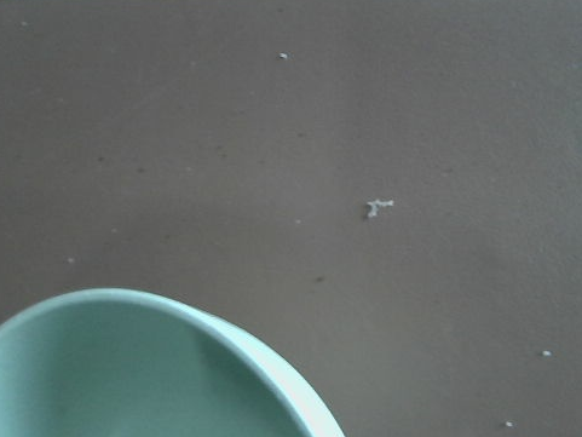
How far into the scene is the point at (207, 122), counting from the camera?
0.198 m
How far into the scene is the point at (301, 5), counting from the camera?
0.191 m
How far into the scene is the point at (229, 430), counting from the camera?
0.178 m
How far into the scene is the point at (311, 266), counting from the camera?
0.186 m
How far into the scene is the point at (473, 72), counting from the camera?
0.175 m
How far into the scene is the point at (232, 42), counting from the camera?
0.197 m
